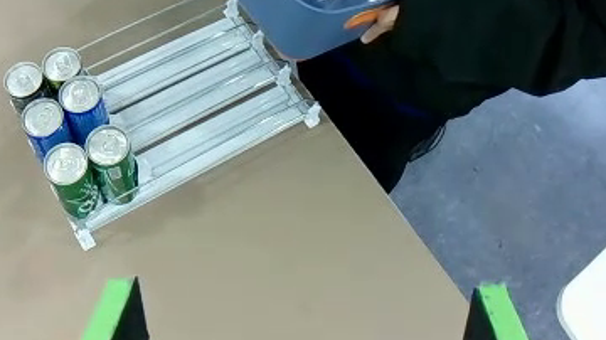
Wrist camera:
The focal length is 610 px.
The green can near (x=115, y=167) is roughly 5 cm across.
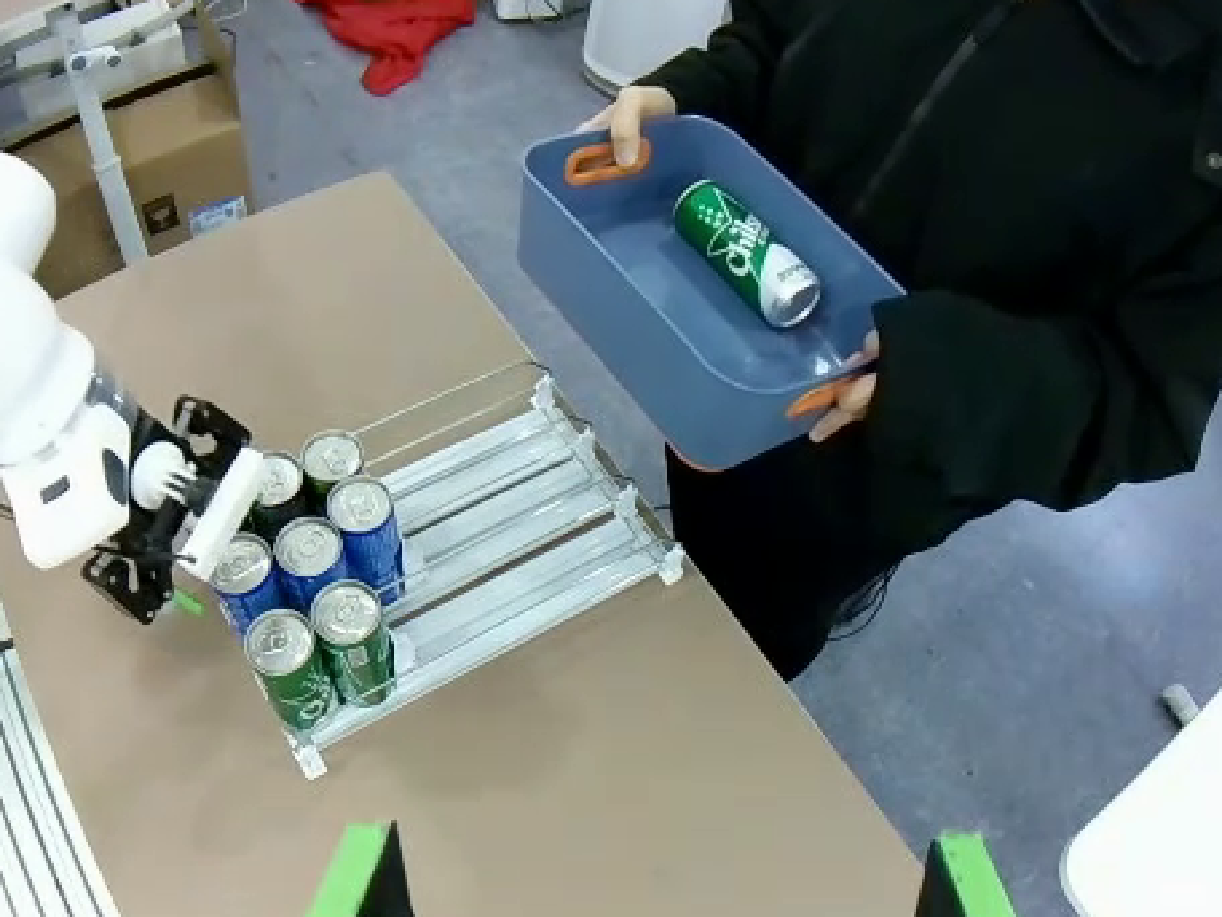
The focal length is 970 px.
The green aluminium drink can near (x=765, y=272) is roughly 5 cm across.
